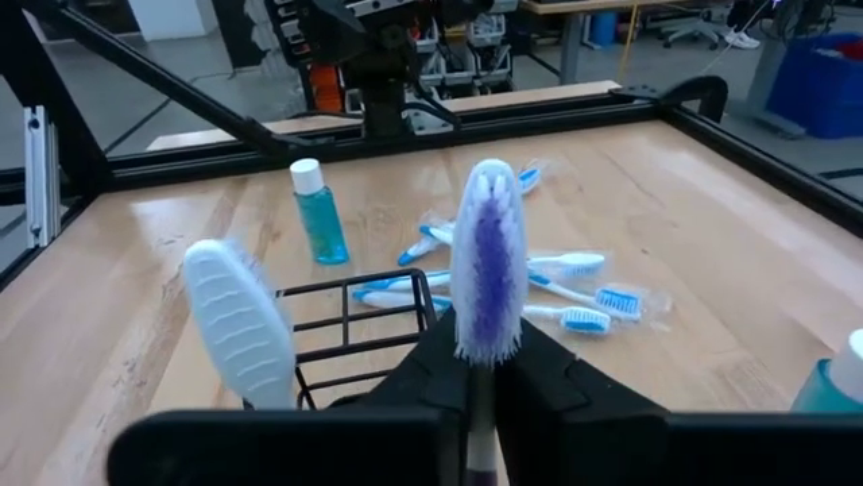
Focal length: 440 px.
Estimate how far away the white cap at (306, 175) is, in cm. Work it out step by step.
Real size ≈ 2.6 cm
Endpoints: (303, 160), (310, 193)
Size in pixels = √((310 - 303)² + (193 - 160)²) = 34 px
Depth = focal length · real size / size in pixels = 440 · 2.6 / 34 = 33.6 cm
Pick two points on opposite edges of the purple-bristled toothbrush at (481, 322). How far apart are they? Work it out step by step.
Real size ≈ 1.1 cm
Endpoints: (456, 322), (519, 322)
Size in pixels = 519 - 456 = 63 px
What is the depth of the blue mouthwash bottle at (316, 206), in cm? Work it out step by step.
Real size ≈ 8.9 cm
Endpoints: (303, 160), (333, 263)
Size in pixels = √((333 - 303)² + (263 - 160)²) = 107 px
Depth = focal length · real size / size in pixels = 440 · 8.9 / 107 = 36.6 cm
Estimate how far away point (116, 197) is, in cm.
50.1
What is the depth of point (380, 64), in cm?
48.2
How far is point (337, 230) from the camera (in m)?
0.355
